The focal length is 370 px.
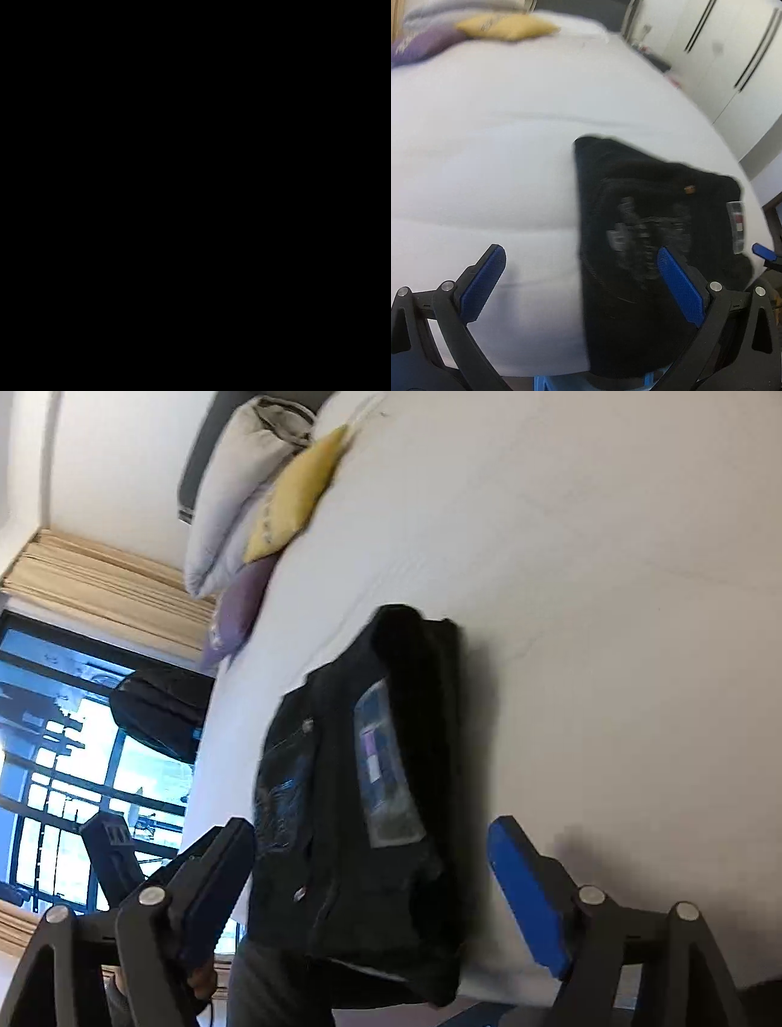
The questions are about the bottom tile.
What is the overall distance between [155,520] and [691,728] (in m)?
2.930

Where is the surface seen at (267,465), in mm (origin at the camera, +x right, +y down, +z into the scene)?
(-467, -956, 1167)

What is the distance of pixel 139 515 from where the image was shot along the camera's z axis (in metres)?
1.935

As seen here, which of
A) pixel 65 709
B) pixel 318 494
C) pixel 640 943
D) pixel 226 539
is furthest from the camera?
pixel 65 709

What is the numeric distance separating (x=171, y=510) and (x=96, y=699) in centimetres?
150.4

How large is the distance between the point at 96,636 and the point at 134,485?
43.24 inches

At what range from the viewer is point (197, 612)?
7.887ft

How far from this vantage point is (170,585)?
2.309 meters

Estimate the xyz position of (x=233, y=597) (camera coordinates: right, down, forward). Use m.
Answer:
(-0.467, -0.337, 1.008)

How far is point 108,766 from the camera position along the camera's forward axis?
215.8cm

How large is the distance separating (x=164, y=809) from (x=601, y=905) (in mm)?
2924

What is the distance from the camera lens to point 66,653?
1.925 m

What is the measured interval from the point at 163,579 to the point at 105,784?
1.594 m

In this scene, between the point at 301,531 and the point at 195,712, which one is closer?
the point at 301,531

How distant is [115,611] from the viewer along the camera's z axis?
198.8cm

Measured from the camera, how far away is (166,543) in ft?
7.175

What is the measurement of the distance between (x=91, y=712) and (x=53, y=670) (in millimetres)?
468

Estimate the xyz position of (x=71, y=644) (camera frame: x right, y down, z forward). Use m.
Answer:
(-2.278, -0.487, 1.915)

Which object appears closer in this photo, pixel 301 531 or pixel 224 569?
pixel 301 531

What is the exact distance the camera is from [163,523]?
80.53 inches

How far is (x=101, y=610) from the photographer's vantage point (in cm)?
192.3

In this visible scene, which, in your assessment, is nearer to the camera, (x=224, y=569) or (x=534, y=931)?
(x=534, y=931)

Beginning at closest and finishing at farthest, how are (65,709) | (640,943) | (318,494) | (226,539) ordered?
1. (640,943)
2. (318,494)
3. (226,539)
4. (65,709)
